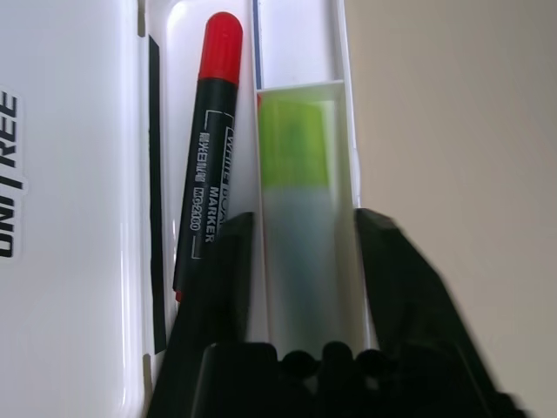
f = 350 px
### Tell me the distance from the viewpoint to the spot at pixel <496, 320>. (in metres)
0.137

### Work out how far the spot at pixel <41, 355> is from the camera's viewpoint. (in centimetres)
11.2

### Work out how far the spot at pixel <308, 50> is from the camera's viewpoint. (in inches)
6.0

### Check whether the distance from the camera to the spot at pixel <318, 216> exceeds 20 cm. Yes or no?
no

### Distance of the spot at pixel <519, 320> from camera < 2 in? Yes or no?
no

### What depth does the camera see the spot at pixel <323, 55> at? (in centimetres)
15.1

